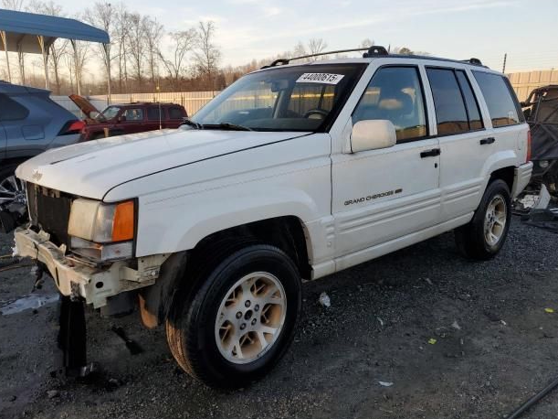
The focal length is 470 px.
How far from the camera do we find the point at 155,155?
2721 millimetres

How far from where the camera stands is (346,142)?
10.6ft

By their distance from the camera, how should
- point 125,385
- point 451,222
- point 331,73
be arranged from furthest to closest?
point 451,222 → point 331,73 → point 125,385

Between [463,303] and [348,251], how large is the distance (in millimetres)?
1409

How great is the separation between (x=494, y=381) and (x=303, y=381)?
120 centimetres

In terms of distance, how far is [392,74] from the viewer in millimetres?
3757

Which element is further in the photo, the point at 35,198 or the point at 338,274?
the point at 338,274

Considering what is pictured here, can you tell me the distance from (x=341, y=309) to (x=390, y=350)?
71 centimetres

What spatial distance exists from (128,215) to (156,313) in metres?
0.58

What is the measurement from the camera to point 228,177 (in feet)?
8.74

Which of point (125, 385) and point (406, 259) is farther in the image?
point (406, 259)

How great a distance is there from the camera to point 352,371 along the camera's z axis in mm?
3085

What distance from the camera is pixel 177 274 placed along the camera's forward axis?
2.60 metres

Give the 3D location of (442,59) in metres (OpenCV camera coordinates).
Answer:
(1.52, -1.39, 4.43)

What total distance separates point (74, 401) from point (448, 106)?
3728 millimetres

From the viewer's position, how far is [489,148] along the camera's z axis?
4.72 meters

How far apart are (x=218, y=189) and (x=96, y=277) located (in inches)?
30.4

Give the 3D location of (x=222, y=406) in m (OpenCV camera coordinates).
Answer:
(-0.33, 1.14, 2.74)

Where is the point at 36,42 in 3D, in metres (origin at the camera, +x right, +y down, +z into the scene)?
(-9.68, -6.66, 19.03)

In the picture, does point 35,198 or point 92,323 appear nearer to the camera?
point 35,198

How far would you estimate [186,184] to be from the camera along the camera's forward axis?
2.50 metres

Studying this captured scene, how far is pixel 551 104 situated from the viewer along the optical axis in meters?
9.64

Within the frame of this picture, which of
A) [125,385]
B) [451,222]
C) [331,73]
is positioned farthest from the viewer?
[451,222]
